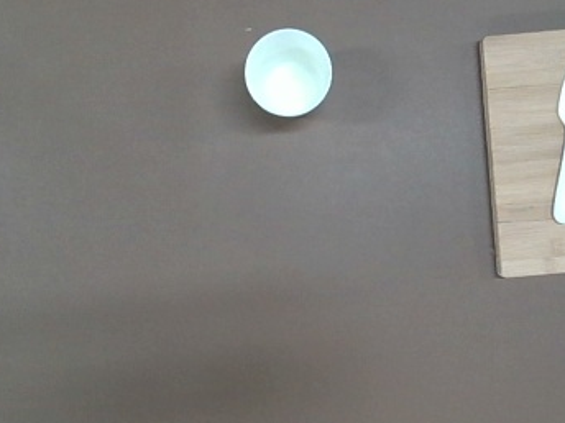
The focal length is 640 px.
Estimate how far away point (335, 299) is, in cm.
64.4
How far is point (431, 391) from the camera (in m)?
0.65
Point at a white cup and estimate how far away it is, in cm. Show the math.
Location: (288, 61)
Opposite edges: (288, 28), (288, 115)
Size in the image = 115 - 28 = 87 px
Real size ~ 7.9 cm
Depth = focal length * real size / size in the image = 640 * 7.9 / 87 = 58.1 cm
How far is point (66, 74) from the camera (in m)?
0.64
